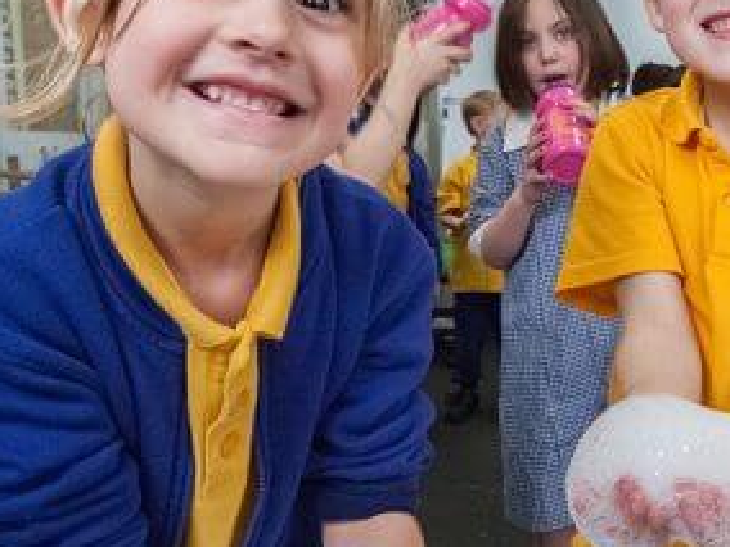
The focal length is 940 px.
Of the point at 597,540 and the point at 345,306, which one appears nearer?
the point at 597,540

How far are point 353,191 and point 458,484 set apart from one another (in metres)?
1.93

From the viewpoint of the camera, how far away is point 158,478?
2.16 feet

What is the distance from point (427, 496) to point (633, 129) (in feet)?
5.99

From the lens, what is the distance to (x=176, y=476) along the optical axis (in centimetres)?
66

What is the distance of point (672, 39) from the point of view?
780 mm

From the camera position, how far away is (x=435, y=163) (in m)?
4.81

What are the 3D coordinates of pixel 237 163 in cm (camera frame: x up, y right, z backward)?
(6, -7, -56)

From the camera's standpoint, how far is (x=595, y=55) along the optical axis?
4.62ft

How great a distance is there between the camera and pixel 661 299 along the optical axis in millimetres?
754

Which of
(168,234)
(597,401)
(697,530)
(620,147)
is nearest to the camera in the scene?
(697,530)

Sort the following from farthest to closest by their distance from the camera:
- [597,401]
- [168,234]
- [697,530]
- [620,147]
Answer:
[597,401] > [620,147] > [168,234] > [697,530]

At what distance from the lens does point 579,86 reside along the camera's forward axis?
1.42m

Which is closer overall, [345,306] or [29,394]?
[29,394]

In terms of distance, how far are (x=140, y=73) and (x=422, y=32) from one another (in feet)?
2.49

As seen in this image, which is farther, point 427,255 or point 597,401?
point 597,401

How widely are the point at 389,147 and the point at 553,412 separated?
0.43 meters

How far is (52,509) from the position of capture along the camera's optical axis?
1.93 ft

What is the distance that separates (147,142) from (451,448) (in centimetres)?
243

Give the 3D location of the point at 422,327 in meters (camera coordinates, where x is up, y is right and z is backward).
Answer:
(-0.04, 0.05, -0.75)

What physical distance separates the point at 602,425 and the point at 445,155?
4268 mm

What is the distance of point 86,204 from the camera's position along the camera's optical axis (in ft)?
2.10

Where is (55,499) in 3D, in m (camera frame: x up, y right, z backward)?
(-0.13, -0.18, -0.59)
